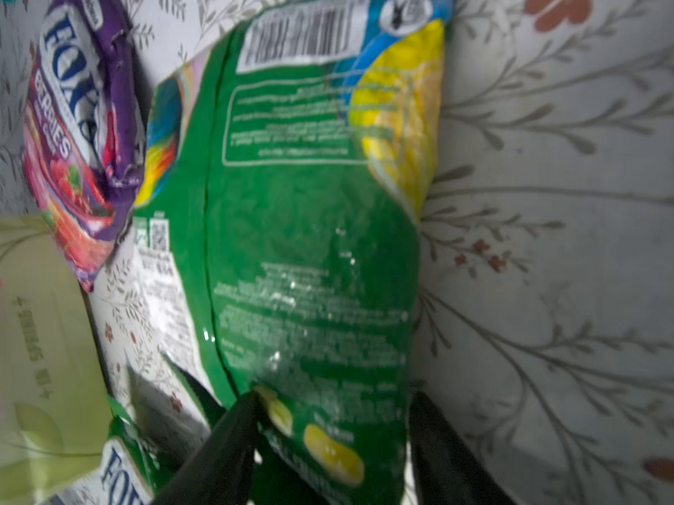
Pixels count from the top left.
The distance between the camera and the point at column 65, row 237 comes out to 18.2 cm.
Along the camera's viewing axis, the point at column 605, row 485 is 7.3 cm out.
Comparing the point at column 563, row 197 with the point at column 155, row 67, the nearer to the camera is the point at column 563, row 197.
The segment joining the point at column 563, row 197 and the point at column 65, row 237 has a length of 25.8 cm.
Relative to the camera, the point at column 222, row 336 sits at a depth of 8.4 cm.
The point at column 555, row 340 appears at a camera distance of 7.4 cm.
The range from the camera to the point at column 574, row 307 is 7.1 cm.
